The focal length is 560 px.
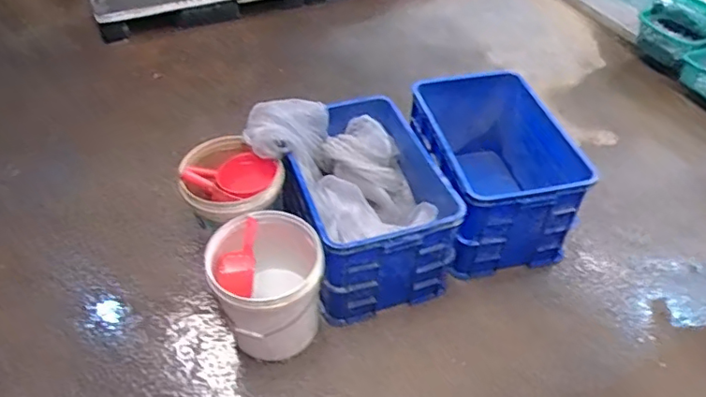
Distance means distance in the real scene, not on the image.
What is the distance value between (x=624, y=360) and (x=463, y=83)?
113.1cm

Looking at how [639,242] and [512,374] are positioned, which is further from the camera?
[639,242]

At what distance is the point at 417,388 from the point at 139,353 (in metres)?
0.842

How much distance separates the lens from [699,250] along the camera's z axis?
2076 mm

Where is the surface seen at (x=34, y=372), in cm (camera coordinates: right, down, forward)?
(-95.3, 51.9, 167.5)

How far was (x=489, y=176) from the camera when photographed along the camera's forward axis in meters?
2.265

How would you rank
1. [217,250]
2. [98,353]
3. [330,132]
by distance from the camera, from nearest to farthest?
[217,250] → [98,353] → [330,132]

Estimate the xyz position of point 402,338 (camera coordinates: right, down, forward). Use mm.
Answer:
(153, 437, 1749)

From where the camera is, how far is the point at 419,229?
5.116ft

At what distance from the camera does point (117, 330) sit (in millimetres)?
1759

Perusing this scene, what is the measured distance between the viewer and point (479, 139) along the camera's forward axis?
2.337m

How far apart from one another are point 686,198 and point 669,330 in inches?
28.05

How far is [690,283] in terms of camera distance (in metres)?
1.949

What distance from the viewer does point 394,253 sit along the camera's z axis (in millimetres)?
1598

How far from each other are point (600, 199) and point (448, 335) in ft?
3.152

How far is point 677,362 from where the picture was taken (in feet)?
5.723

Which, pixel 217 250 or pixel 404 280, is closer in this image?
pixel 217 250

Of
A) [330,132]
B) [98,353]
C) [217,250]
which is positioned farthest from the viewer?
[330,132]

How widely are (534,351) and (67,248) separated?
5.388 feet

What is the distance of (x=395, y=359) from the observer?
169.7 centimetres

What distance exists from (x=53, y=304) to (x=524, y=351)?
1544 mm

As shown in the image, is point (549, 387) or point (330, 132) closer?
point (549, 387)

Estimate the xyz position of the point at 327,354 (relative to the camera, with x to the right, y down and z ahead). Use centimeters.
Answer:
(-7.8, 47.4, 170.2)
